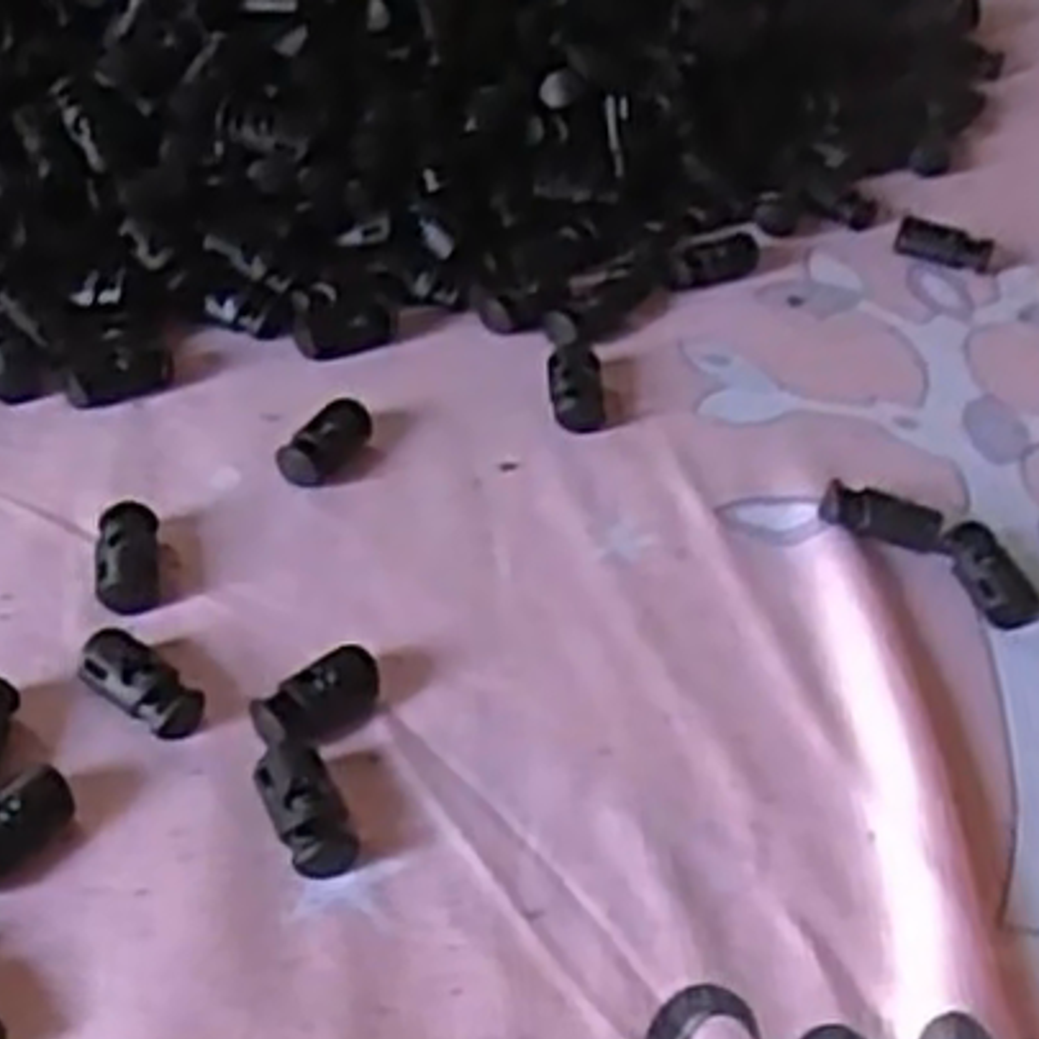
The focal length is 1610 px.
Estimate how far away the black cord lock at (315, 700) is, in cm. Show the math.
Opposite edges: (260, 738), (377, 666)
Physical size ~ 2.8 cm
Size in pixels = sqrt((377 - 260)**2 + (738 - 666)**2) = 137 px
Distance = focal length * physical size / size in pixels = 1610 * 2.8 / 137 = 32.9 cm
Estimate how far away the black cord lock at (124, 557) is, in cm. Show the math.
Opposite edges: (128, 500), (127, 615)
Physical size ~ 2.6 cm
Size in pixels = sqrt((128 - 127)**2 + (615 - 500)**2) = 115 px
Distance = focal length * physical size / size in pixels = 1610 * 2.6 / 115 = 36.4 cm
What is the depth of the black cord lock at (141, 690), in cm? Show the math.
Opposite edges: (85, 642), (200, 725)
Physical size ~ 2.9 cm
Size in pixels = sqrt((200 - 85)**2 + (725 - 642)**2) = 142 px
Distance = focal length * physical size / size in pixels = 1610 * 2.9 / 142 = 32.9 cm
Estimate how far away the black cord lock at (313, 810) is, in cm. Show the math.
Opposite edges: (277, 743), (336, 877)
Physical size ~ 2.8 cm
Size in pixels = sqrt((336 - 277)**2 + (877 - 743)**2) = 146 px
Distance = focal length * physical size / size in pixels = 1610 * 2.8 / 146 = 30.9 cm
